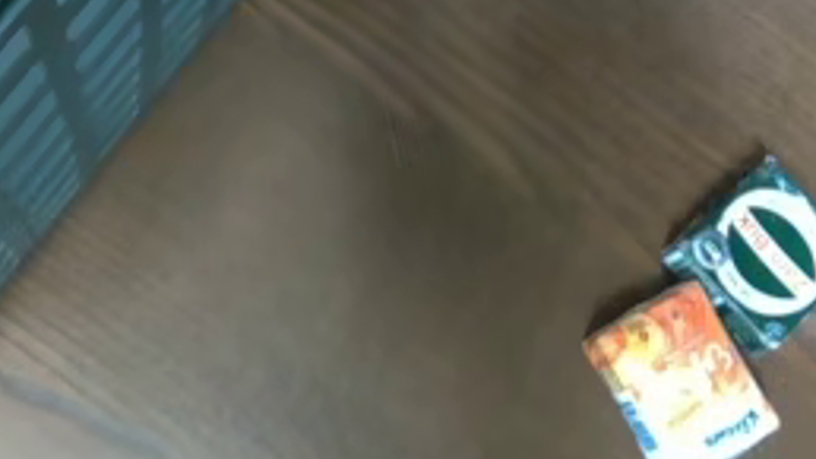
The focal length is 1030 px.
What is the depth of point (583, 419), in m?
0.45
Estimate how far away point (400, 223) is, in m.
0.45
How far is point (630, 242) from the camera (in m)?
0.47
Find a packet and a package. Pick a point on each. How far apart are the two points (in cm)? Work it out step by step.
Packet: pixel (766, 251), depth ~ 44.9 cm
Package: pixel (668, 362), depth ~ 42.8 cm
Difference in the image plane ~ 6.8 cm
Depth difference = 44.9 - 42.8 = 2.1 cm
Total distance = sqrt(difference in the image plane**2 + depth difference**2) = sqrt(6.8**2 + 2.1**2) = 7.1 cm
